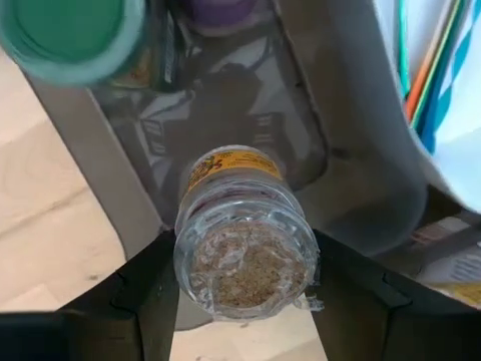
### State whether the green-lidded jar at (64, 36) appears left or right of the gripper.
Left

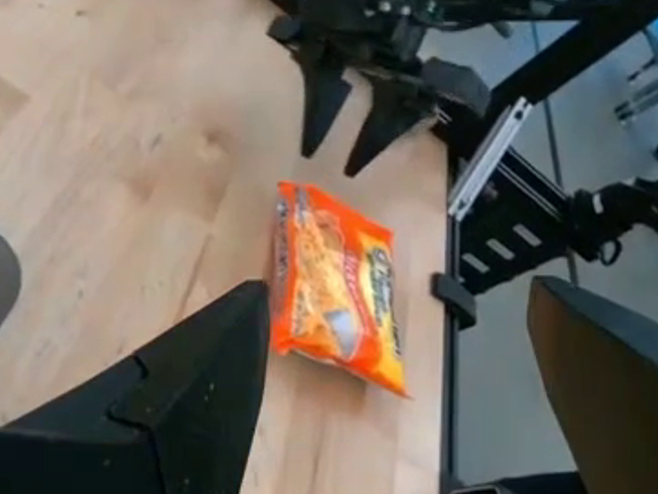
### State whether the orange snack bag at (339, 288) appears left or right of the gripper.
Left

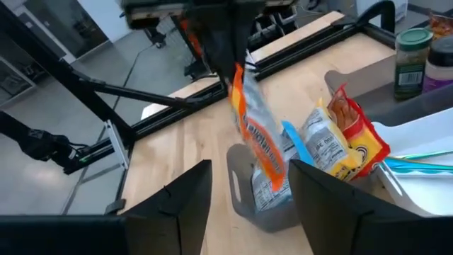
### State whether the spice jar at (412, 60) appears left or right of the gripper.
Right

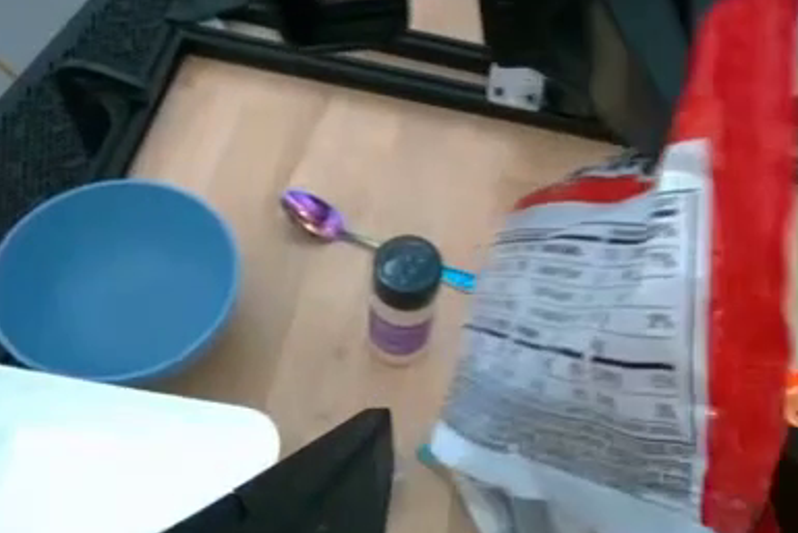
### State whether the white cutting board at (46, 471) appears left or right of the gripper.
Left

